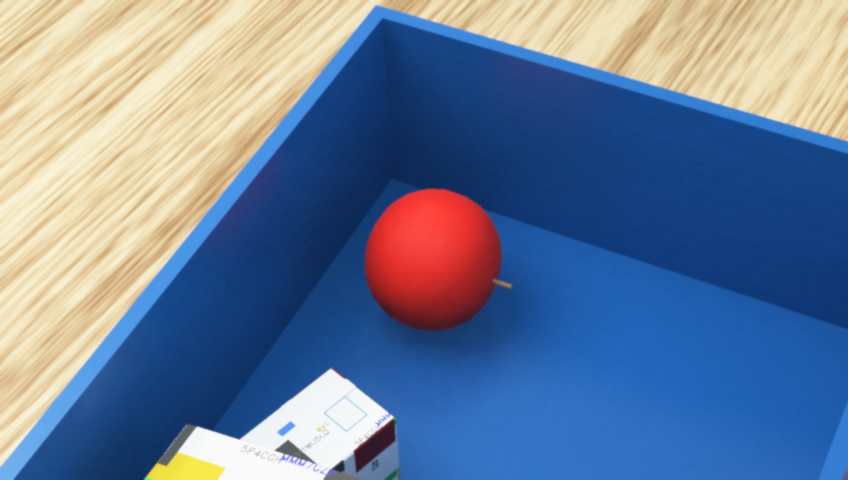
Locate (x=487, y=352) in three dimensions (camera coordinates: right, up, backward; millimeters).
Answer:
(33, -58, -786)

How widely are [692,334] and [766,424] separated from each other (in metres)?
0.065

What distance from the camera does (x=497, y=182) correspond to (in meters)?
0.836

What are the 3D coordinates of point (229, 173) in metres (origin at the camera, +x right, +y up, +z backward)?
(-0.113, 0.039, -0.887)

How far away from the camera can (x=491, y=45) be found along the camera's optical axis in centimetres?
77.2

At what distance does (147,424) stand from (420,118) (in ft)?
0.784

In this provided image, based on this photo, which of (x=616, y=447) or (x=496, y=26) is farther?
(x=496, y=26)

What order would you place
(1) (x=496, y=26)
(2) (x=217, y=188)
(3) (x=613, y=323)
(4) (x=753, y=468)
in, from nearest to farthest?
(4) (x=753, y=468) < (3) (x=613, y=323) < (2) (x=217, y=188) < (1) (x=496, y=26)

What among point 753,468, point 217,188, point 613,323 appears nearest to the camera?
point 753,468

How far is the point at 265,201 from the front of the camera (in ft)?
2.394

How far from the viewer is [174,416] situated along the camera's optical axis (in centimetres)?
71.2

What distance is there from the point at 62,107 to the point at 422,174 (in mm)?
235

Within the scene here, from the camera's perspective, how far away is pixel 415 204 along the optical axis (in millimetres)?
761

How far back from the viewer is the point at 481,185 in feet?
2.768

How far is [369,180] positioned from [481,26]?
17.9 cm

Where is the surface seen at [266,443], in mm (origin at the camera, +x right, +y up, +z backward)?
(-71, -91, -685)

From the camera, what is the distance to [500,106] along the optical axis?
0.795 metres

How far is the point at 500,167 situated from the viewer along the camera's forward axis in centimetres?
82.7

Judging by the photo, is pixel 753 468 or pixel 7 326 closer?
pixel 753 468

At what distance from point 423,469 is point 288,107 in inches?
11.04

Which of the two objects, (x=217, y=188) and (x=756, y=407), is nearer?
(x=756, y=407)

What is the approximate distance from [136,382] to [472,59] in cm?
24.4

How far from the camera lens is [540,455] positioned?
0.741m
